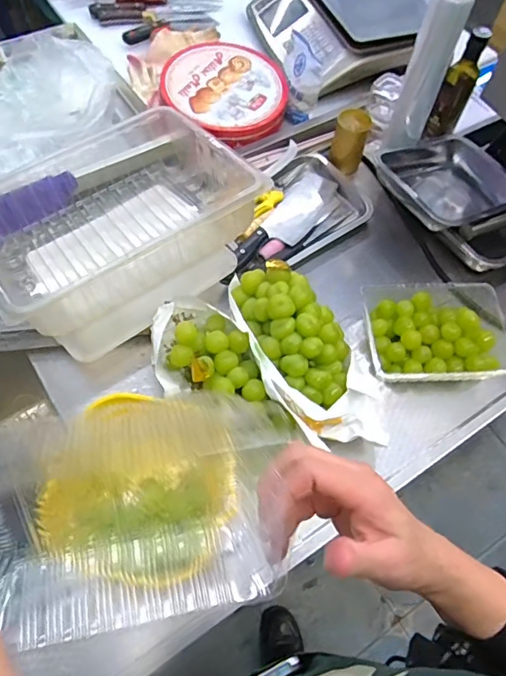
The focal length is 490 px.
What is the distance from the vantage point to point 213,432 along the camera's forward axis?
59.5 cm

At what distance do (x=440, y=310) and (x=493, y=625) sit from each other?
0.484 metres

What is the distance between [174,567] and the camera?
0.339m

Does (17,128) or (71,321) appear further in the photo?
(17,128)

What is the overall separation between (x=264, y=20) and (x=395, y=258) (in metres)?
0.646

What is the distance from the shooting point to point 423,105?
32.86 inches

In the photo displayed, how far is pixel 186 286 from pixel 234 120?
1.112ft

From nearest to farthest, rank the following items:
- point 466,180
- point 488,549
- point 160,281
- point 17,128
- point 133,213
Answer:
point 160,281 → point 133,213 → point 17,128 → point 466,180 → point 488,549

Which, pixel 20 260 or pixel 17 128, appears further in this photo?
pixel 17 128

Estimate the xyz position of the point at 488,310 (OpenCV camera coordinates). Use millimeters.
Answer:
(371, -43, 780)

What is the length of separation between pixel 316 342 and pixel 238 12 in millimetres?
944

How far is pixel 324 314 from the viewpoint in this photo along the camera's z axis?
25.66 inches

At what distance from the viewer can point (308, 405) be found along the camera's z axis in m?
0.611

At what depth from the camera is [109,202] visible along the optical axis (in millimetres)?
761

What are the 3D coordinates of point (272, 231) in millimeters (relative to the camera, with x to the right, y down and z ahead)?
(32, -175, 819)

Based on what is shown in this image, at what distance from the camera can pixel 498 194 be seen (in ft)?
2.942

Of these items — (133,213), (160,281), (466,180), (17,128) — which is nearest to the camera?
(160,281)

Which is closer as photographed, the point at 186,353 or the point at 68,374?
the point at 186,353

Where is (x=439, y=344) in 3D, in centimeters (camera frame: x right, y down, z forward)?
(26.5, 1.0, 70.2)

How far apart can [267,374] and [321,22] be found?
832mm

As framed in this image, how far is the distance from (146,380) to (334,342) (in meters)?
0.273

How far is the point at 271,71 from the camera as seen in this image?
94.9 cm

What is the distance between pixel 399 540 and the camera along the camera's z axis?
306mm
